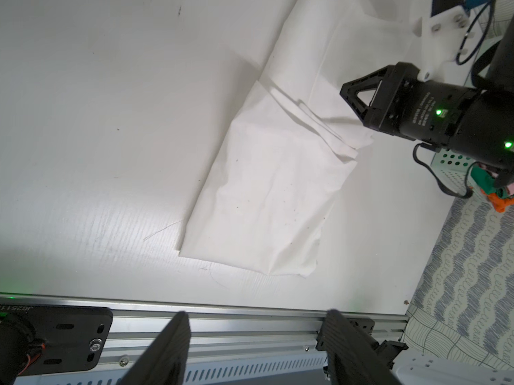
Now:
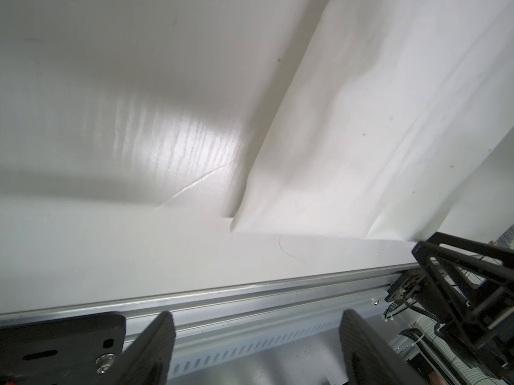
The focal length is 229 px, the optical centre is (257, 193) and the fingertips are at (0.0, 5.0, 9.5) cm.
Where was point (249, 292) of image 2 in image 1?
[197, 312]
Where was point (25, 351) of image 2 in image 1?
[58, 320]
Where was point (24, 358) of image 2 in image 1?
[56, 327]
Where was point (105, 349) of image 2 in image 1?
[97, 334]
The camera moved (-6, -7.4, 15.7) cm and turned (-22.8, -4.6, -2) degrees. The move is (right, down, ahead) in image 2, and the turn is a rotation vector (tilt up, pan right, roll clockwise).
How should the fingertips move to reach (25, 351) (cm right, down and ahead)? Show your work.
Same point in image 1: (58, 320)
Lens distortion: small
Without the rotation = (58, 320) rotated by (22.8, 4.6, 2) degrees = (106, 209)
Shift in y = 209 - 351 = -142 px
Pixels from centre = 209 - 193 = 16 px
Depth = (focal length * move down - pixels from centre * move ahead) / shift = (229 * (-7.4) - 16 * 15.7) / (-142) = (-1694.6 - 251.2) / (-142) = -1945.8 / (-142) = 13.7 cm
Right of the camera ~ -14.0 cm
Down from the camera ~ 8.9 cm
From the fingertips = (right, down, depth) - fingertips = (-14.0, 8.9, 13.7) - (0.0, 5.0, 9.5) = (-14.0, 3.9, 4.2) cm
Would the fingertips close on that exact spot? no
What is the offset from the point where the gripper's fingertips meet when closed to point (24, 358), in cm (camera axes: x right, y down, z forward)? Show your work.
Same point in image 1: (56, 327)
Lens distortion: small
Without the rotation = (56, 327) rotated by (22.8, 4.6, 2) degrees = (105, 214)
Shift in y = 214 - 358 = -144 px
Pixels from centre = 214 - 193 = 21 px
Depth = (focal length * move down - pixels from centre * move ahead) / shift = (229 * (-7.4) - 21 * 15.7) / (-144) = (-1694.6 - 329.7) / (-144) = -2024.3 / (-144) = 14.1 cm
Right of the camera ~ -14.4 cm
Down from the camera ~ 9.6 cm
From the fingertips = (right, down, depth) - fingertips = (-14.4, 9.6, 14.1) - (0.0, 5.0, 9.5) = (-14.4, 4.6, 4.6) cm
Would the fingertips close on that exact spot? no
